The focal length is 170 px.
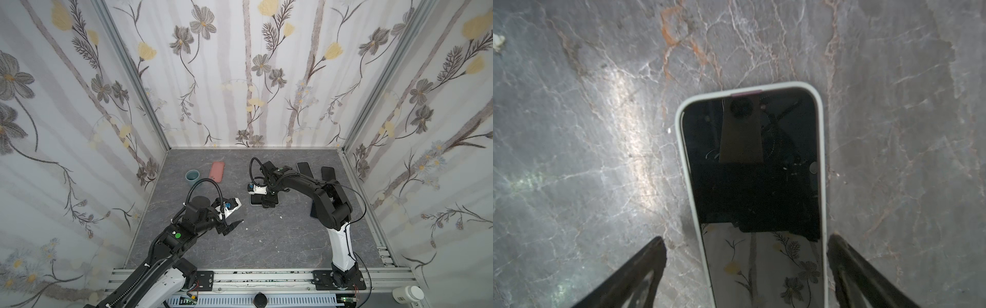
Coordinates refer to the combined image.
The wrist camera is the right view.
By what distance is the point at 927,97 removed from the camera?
10.1 centimetres

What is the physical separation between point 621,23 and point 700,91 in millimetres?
49

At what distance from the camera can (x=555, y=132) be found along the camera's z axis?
0.311ft

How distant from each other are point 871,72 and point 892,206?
0.265ft

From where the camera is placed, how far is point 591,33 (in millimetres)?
87

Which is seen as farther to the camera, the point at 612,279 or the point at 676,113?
the point at 676,113

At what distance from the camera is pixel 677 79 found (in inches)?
3.64

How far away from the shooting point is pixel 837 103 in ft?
0.33

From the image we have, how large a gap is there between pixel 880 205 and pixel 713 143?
11.2 centimetres

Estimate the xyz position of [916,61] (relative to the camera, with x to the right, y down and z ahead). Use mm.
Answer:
(95, -45, 96)

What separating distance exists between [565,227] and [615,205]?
0.03 metres

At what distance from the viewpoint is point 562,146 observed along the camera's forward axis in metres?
0.10

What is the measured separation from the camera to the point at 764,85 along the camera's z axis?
0.312 ft

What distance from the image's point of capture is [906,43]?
0.09m

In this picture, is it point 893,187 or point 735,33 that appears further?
point 893,187

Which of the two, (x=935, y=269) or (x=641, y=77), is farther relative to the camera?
(x=935, y=269)

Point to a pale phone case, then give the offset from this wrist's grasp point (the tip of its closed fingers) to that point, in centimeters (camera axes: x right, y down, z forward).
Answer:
(822,149), offset (4.6, -5.0, 0.9)

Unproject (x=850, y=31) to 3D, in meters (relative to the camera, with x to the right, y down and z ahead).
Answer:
(0.055, -0.058, 0.092)
